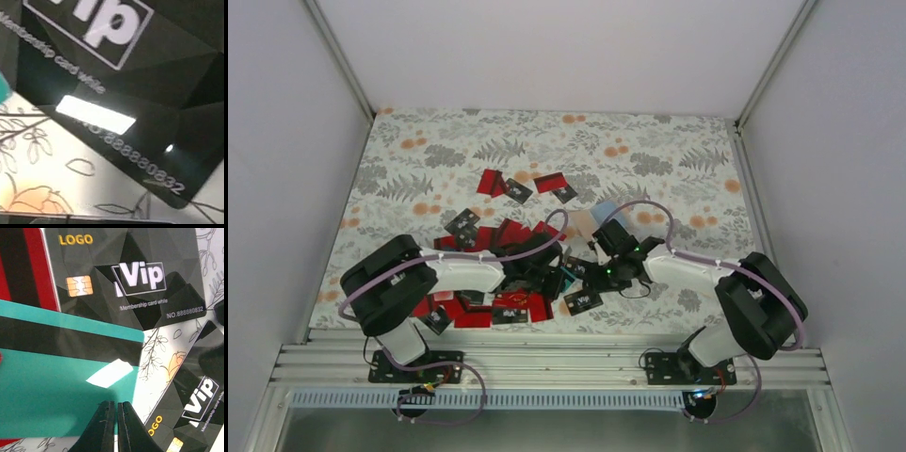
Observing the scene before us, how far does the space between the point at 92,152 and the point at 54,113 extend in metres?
0.01

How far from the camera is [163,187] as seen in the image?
9.9 centimetres

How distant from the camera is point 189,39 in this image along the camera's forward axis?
0.09 meters

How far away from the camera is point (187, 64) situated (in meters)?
0.09

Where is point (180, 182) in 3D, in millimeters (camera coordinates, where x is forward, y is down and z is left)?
(97, 15, -15)

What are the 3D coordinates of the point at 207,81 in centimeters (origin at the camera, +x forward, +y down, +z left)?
(8.8, -0.6, -1.9)

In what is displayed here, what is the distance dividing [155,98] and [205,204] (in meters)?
0.03

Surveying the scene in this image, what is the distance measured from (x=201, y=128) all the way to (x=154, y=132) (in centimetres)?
1.0

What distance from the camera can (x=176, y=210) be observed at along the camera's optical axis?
0.10 m

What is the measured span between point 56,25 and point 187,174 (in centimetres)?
4.2

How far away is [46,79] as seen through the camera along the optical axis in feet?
0.34

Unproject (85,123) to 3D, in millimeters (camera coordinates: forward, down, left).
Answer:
(102, 2, 6)

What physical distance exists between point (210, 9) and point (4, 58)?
0.05m

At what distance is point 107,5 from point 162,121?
0.03m

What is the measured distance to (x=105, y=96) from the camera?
98mm

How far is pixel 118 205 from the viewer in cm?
10.6

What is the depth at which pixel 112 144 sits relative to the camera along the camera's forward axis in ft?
0.33

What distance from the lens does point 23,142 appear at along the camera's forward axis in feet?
0.36
